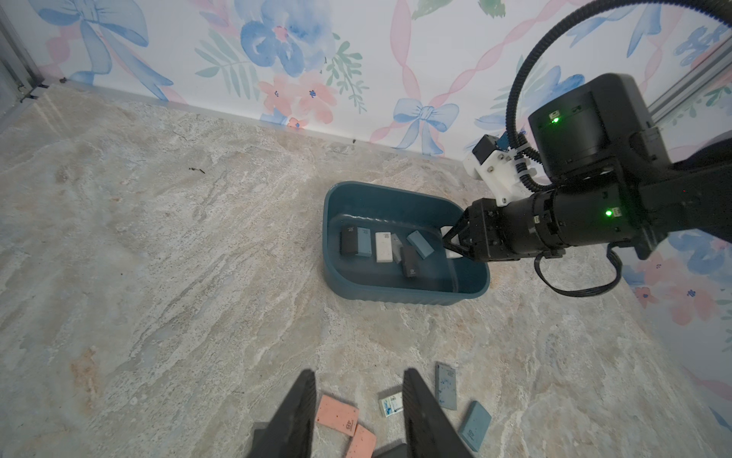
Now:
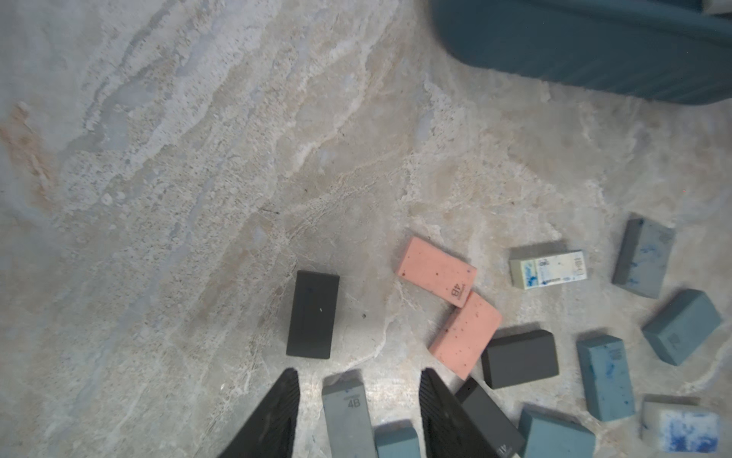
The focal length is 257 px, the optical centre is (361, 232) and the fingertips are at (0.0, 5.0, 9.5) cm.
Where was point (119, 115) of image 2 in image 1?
[153, 345]
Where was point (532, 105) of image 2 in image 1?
[377, 312]
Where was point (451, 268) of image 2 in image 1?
[344, 410]
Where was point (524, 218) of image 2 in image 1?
[382, 373]
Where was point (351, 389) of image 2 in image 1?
out of view
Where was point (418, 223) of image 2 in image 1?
[325, 385]
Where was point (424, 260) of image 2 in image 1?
[329, 408]
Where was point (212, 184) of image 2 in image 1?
[204, 380]
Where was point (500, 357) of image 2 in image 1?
out of view
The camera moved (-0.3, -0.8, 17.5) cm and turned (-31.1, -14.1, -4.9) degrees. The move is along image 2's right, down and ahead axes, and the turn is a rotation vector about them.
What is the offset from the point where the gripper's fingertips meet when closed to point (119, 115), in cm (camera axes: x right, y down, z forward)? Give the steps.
In image 1: (153, 345)
Lens distortion: small
Without the rotation = (153, 345) rotated by (31.1, 14.1, 4.9) degrees = (249, 181)
Parallax in x = 249 - 119 = 130 px
Pixels from centre = 249 - 361 = -112 px
Depth = (focal length × move right - pixels from centre × move ahead) / parallax = (257 × (-0.3) - (-112) × 17.5) / 130 = (-77.1 - (-1960)) / 130 = 1882.9 / 130 = 14.5 cm
Right of the camera ≈ -13.7 cm
Down from the camera ≈ -6.2 cm
Offset = (right, down, depth) - fingertips = (-13.7, -6.2, 14.5) - (0.0, 5.0, 9.5) = (-13.7, -11.2, 5.0) cm
Would closing now pinch that exact spot? no
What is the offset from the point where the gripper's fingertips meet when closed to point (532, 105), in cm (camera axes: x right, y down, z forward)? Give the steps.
In image 1: (377, 312)
Lens distortion: small
Without the rotation = (377, 312) rotated by (31.1, 14.1, 4.9) degrees = (442, 173)
Parallax in x = 442 - 532 = -90 px
Pixels from centre = 442 - 361 = 81 px
Depth = (focal length × move right - pixels from centre × move ahead) / parallax = (257 × (-0.3) - 81 × 17.5) / (-90) = (-77.1 - 1417.5) / (-90) = -1494.6 / (-90) = 16.6 cm
Right of the camera ≈ 11.0 cm
Down from the camera ≈ -7.8 cm
Offset = (right, down, depth) - fingertips = (11.0, -7.8, 16.6) - (0.0, 5.0, 9.5) = (11.0, -12.8, 7.1) cm
Would closing now pinch that exact spot? no
